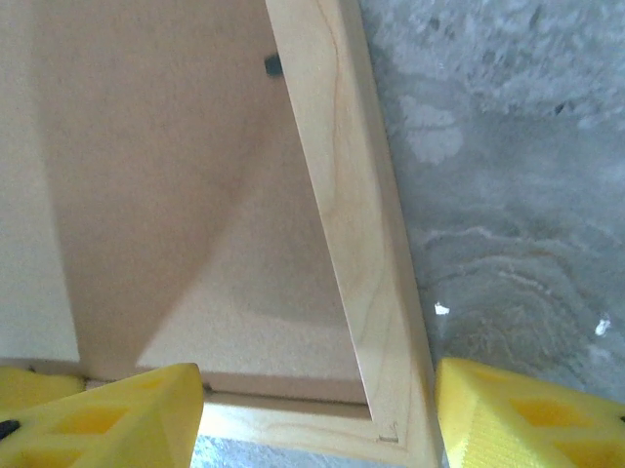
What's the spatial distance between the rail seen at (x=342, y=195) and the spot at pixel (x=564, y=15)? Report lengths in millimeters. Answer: It comes to 54 mm.
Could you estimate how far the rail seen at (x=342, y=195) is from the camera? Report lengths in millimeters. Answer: It's 86 mm away.
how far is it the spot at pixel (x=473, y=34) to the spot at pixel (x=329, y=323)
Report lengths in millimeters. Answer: Just about 77 mm.
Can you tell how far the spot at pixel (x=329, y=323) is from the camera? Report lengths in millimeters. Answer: Somewhere near 107 mm.
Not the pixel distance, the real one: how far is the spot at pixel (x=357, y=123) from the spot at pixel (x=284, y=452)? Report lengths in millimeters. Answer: Best guess: 124 mm.
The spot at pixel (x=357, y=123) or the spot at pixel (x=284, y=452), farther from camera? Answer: It's the spot at pixel (x=284, y=452).
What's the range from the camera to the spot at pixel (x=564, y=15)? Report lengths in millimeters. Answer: 70 mm or so.
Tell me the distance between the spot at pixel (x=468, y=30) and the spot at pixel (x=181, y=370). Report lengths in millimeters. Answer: approx 94 mm
